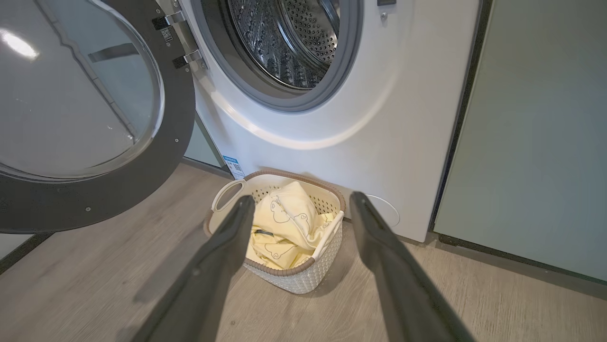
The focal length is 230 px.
> camera to the basket at (299, 280) distance pls
[A] 77 cm
[B] 22 cm
[C] 41 cm
[D] 145 cm
[C]
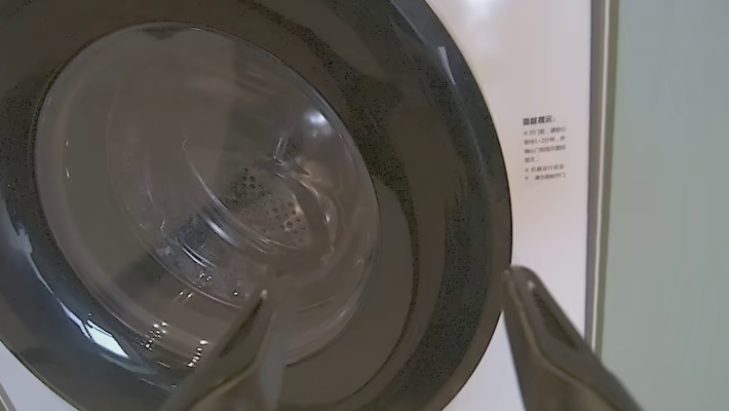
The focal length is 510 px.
> camera to the point at (679, 188) distance pls
[A] 23 cm
[B] 49 cm
[C] 34 cm
[C]
